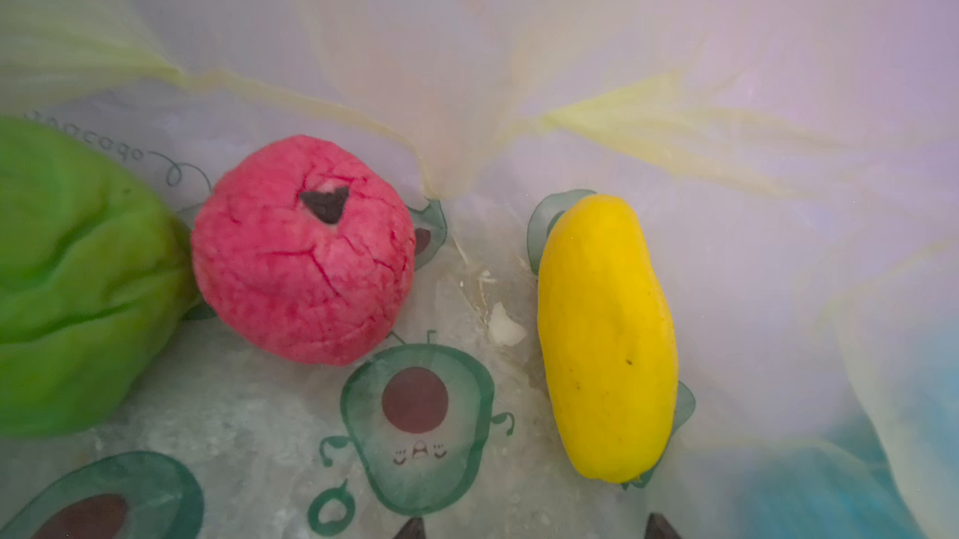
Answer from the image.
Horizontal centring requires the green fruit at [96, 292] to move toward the right.
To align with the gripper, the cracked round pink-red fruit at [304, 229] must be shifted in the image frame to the right.
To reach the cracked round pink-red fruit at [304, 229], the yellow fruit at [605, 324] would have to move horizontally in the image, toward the left.
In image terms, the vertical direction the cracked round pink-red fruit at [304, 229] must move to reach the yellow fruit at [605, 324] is down.
